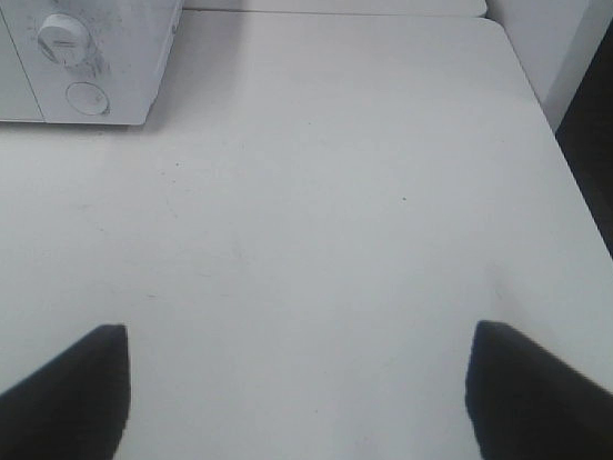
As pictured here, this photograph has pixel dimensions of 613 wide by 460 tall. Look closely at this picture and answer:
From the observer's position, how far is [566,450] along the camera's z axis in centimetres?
8.5

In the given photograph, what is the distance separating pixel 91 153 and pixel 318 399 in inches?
12.22

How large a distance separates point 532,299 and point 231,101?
34.3 centimetres

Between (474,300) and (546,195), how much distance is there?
0.146 metres

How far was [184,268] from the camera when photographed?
1.432 ft

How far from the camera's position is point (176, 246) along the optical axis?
0.449m

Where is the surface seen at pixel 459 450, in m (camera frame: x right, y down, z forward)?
(0.096, 0.138, 0.356)

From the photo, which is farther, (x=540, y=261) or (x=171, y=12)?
(x=171, y=12)

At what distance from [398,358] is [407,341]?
0.015 metres

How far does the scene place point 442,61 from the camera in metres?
0.639

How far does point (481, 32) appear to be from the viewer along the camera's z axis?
26.90 inches

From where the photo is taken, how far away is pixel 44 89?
484mm

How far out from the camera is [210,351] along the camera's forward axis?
0.392 m

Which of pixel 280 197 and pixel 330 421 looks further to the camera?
pixel 280 197

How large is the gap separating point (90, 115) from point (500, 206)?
0.378 meters

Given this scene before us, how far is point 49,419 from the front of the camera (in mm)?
83

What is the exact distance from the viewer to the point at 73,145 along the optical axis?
521mm

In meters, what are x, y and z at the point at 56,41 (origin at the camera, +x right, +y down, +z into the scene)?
(-0.195, -0.147, 0.431)

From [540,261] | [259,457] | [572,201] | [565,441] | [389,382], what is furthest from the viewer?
[572,201]

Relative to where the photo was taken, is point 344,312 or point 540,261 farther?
point 540,261

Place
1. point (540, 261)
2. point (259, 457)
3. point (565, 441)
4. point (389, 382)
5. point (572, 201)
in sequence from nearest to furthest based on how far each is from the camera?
1. point (565, 441)
2. point (259, 457)
3. point (389, 382)
4. point (540, 261)
5. point (572, 201)

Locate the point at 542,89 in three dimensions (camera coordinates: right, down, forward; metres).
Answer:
(0.251, -0.150, 0.595)

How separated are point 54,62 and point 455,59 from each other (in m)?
0.429
